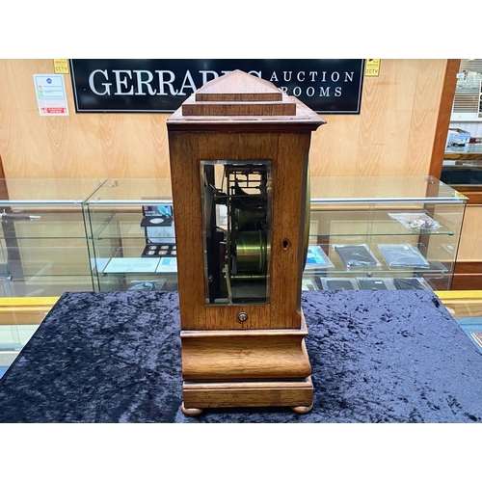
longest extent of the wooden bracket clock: 44 cm
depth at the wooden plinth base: 89 cm
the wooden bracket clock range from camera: 88 cm
